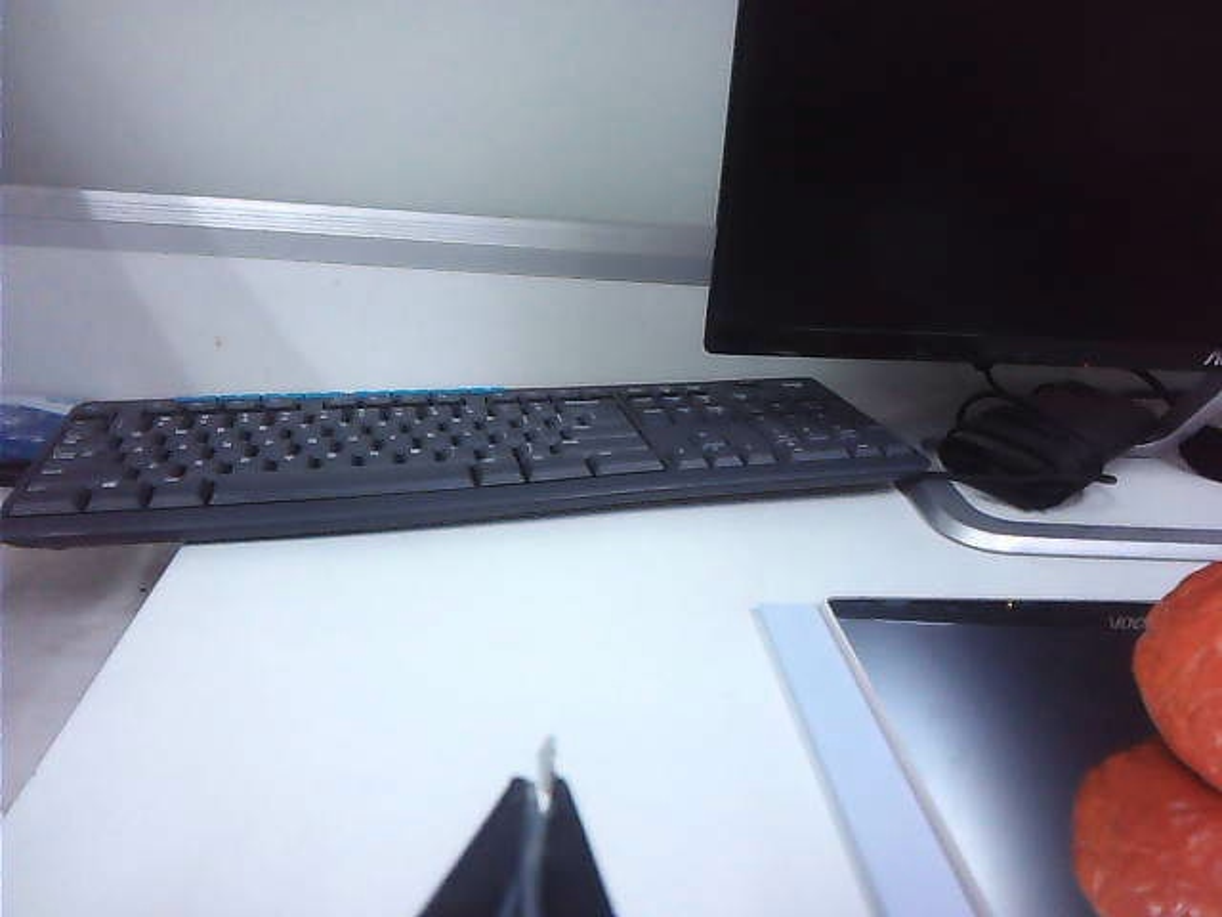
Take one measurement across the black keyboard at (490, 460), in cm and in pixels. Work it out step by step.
Real size ~ 43.9 cm
Edge pixels: (21, 476), (912, 446)
Size in the image = sqrt((912 - 21)**2 + (476 - 446)**2) = 892 px
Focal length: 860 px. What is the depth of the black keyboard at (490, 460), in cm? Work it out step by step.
Depth = focal length * real size / size in the image = 860 * 43.9 / 892 = 42.3 cm
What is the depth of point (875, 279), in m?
0.423
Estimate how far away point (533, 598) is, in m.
0.361
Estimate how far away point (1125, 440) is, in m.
0.522
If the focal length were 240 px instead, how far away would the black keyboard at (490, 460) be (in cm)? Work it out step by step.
Depth = focal length * real size / size in the image = 240 * 43.9 / 892 = 11.8 cm
